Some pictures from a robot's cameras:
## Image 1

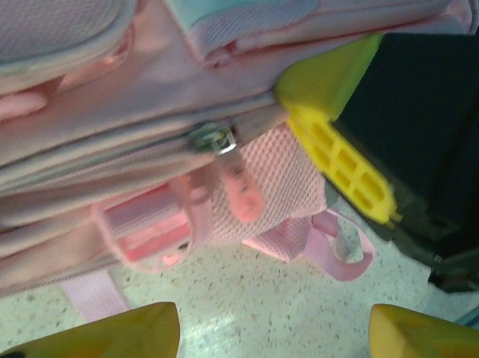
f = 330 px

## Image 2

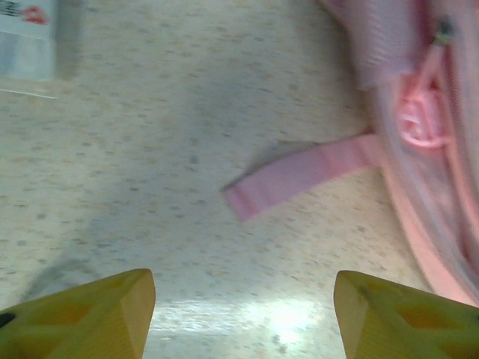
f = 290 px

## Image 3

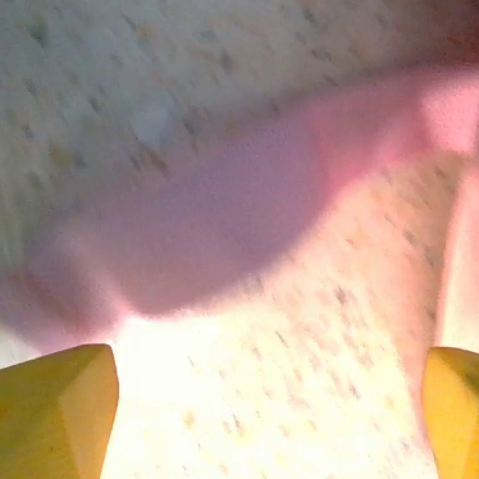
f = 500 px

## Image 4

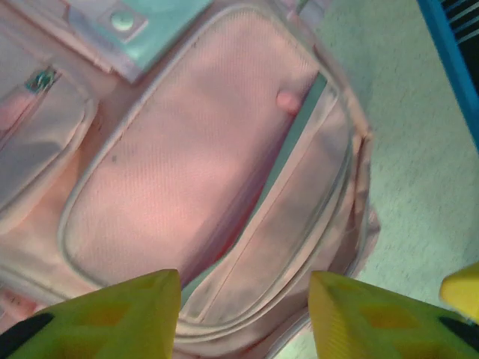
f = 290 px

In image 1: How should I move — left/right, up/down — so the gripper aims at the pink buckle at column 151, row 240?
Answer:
left by 4.8 centimeters, up by 0.1 centimeters
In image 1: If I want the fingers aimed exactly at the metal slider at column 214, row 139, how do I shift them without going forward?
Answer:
left by 2.1 centimeters, up by 4.0 centimeters
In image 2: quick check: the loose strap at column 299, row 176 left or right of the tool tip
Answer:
right
